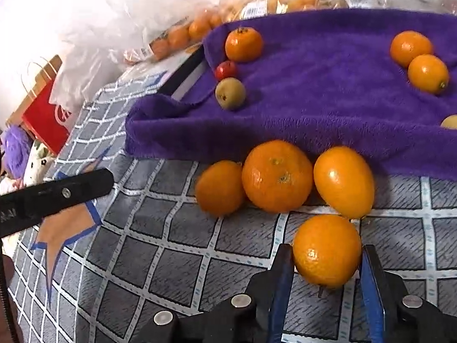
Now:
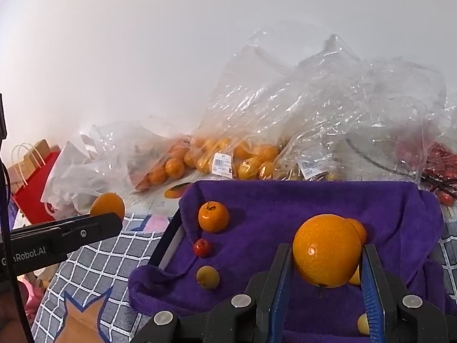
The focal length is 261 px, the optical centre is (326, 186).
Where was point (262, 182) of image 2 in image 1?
[303, 13]
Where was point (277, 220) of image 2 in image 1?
[321, 47]
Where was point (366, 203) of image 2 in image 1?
[427, 33]
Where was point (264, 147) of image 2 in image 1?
out of view
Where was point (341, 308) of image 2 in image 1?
[412, 118]
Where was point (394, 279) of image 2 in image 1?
on the gripper
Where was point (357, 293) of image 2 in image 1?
[431, 105]
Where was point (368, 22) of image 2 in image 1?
out of view
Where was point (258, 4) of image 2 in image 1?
out of view
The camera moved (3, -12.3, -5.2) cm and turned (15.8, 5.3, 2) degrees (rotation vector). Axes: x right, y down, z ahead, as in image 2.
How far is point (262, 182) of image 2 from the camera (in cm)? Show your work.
Same point in image 1: (303, 13)
Lens distortion: too large to triangulate
Depth by eye ≈ 35.7 cm
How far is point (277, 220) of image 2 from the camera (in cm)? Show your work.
Same point in image 1: (321, 47)
Lens distortion: too large to triangulate
Depth by eye ≈ 34.2 cm
